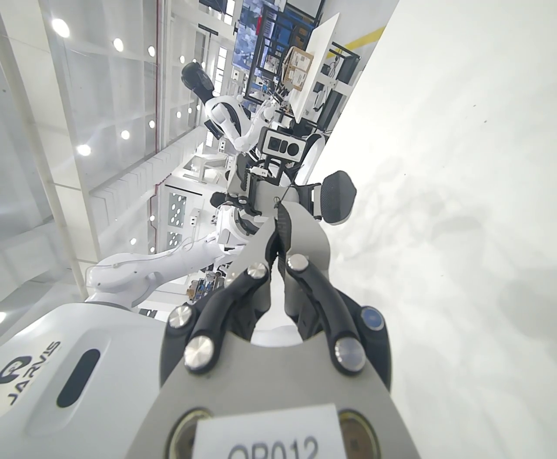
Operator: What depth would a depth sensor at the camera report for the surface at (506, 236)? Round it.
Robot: 6 inches
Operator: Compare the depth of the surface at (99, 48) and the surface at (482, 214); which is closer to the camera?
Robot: The surface at (482, 214)
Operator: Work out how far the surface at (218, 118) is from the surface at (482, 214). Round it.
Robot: 63 inches
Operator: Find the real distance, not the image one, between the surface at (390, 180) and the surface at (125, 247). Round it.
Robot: 256 inches
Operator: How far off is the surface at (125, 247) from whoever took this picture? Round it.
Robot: 201 inches
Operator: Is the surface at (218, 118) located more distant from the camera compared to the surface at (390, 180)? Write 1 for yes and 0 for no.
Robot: 1
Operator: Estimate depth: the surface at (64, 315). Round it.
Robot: 14 inches
